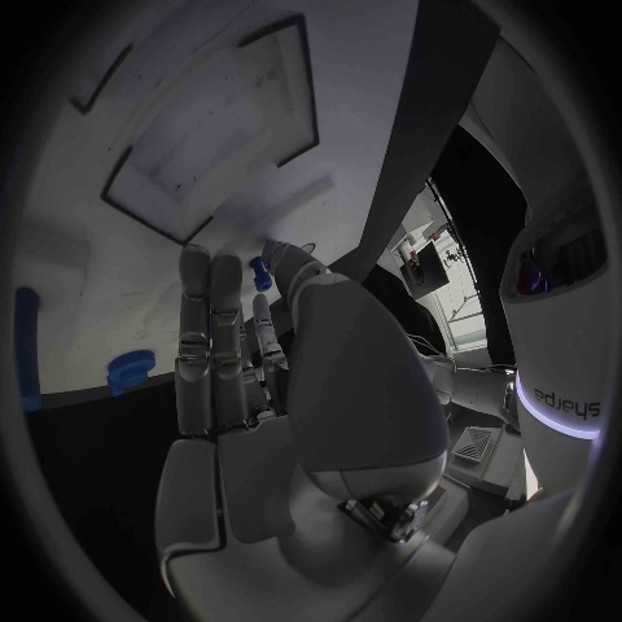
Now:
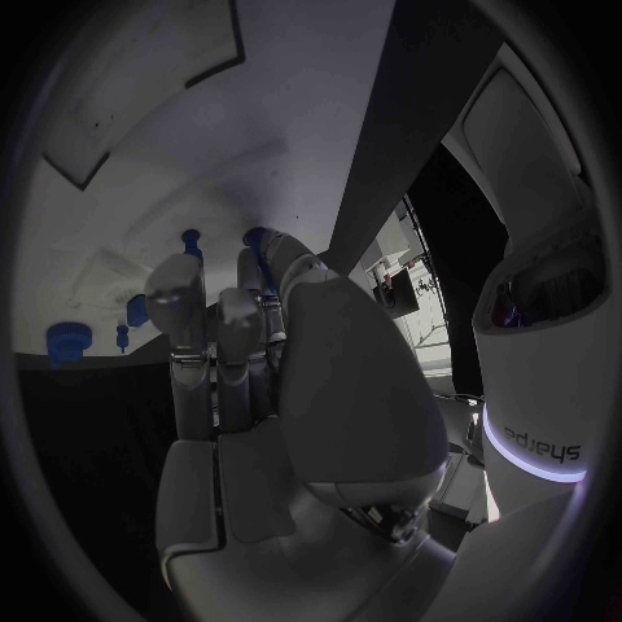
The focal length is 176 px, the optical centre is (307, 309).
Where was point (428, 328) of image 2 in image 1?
[460, 300]
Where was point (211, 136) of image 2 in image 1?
[279, 186]
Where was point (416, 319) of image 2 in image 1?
[447, 292]
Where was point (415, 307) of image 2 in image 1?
[444, 280]
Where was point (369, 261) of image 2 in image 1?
[395, 241]
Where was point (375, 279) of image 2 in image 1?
[401, 257]
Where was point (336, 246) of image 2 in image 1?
[367, 242]
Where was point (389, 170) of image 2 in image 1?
[410, 170]
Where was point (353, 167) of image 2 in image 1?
[381, 178]
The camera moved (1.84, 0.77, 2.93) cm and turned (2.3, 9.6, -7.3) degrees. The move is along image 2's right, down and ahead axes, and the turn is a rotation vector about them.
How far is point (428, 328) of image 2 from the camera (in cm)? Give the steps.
In image 1: (460, 300)
Lens distortion: too large to triangulate
Depth ≈ 319.2 cm
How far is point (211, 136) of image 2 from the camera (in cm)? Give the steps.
In image 1: (279, 186)
Lens distortion: too large to triangulate
Depth ≈ 5.5 cm
